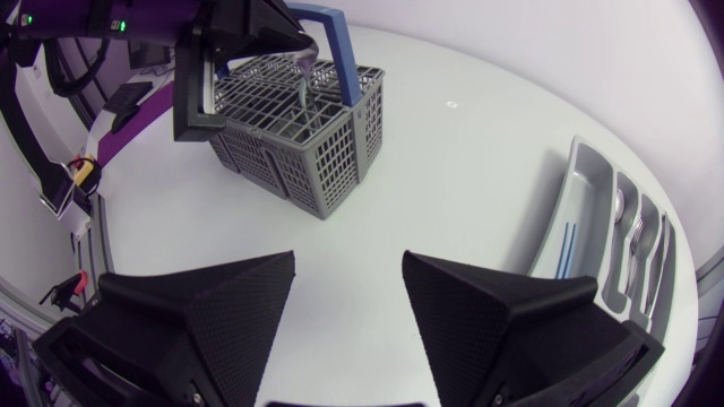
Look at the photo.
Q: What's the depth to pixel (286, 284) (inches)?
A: 4 in, roughly.
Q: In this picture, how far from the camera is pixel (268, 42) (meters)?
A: Looks like 0.14 m.
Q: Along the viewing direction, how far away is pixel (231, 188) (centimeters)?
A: Looks like 34 cm.
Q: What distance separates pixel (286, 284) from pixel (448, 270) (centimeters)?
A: Somewhere around 7 cm.
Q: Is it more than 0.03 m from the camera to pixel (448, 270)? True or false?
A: true
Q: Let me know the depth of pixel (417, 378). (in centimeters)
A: It's 18 cm away.
